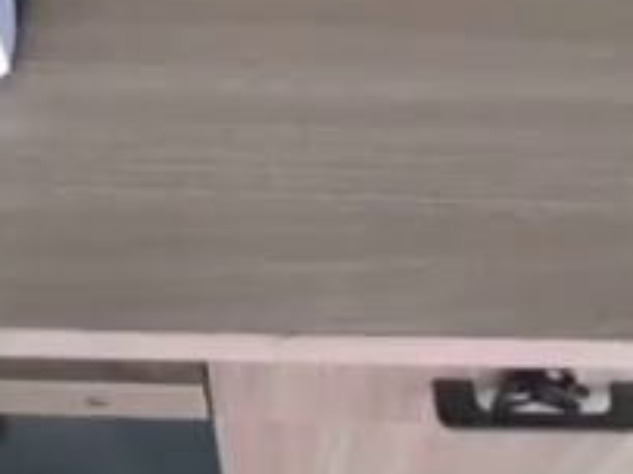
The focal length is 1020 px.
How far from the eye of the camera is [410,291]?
422 millimetres

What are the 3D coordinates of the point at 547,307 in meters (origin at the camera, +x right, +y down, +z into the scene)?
(0.094, 0.028, 0.424)

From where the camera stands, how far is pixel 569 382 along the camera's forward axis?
0.477m

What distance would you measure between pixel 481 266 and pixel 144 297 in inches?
5.51

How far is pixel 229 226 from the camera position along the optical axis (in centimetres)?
43.1

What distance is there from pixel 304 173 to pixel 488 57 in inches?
4.36

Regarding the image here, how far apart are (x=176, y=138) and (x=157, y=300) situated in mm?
80

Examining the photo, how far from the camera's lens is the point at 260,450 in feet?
2.000

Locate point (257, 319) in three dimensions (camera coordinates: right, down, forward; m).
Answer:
(-0.024, 0.033, 0.412)

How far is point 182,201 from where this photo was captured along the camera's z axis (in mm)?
436

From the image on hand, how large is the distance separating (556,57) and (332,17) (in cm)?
10.8

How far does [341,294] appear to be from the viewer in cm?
41.9

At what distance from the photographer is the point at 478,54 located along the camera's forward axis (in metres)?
0.484

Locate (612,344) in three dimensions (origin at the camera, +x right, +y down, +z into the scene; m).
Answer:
(0.120, 0.043, 0.422)

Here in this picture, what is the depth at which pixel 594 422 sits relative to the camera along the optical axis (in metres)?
0.505

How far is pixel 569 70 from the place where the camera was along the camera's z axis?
1.585 ft

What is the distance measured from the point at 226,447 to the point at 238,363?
0.157 m

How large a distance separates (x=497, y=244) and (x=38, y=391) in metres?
0.258
